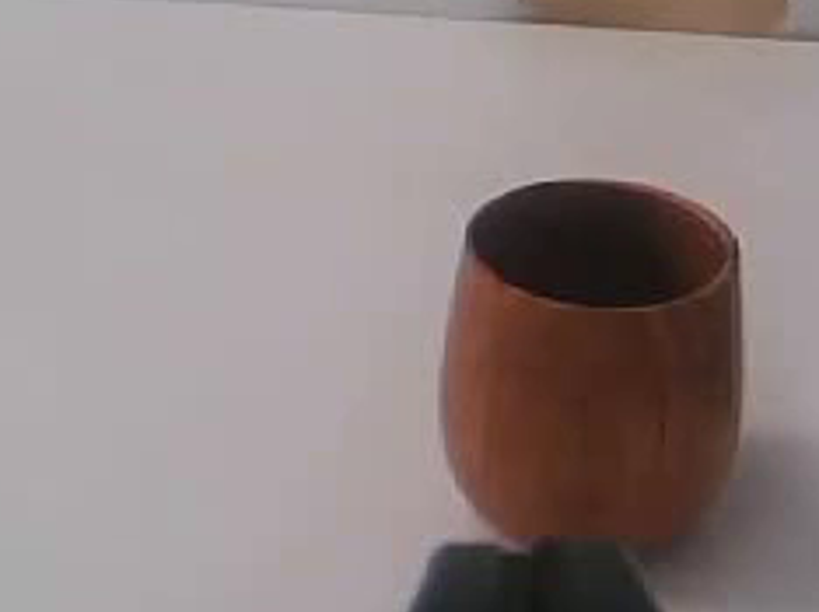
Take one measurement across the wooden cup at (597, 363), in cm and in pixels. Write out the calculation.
Real size ≈ 6.8 cm
Edge pixels: (447, 352), (740, 374)
Size in the image = √((740 - 447)² + (374 - 352)²) = 294 px
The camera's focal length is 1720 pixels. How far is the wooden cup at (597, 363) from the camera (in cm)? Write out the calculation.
Distance from the camera = focal length × real size / size in the image = 1720 × 6.8 / 294 = 39.8 cm
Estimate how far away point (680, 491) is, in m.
0.40
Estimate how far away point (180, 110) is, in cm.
63.5
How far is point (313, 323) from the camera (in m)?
0.51
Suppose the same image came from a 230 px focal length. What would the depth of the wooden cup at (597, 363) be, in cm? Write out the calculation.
Distance from the camera = focal length × real size / size in the image = 230 × 6.8 / 294 = 5.3 cm
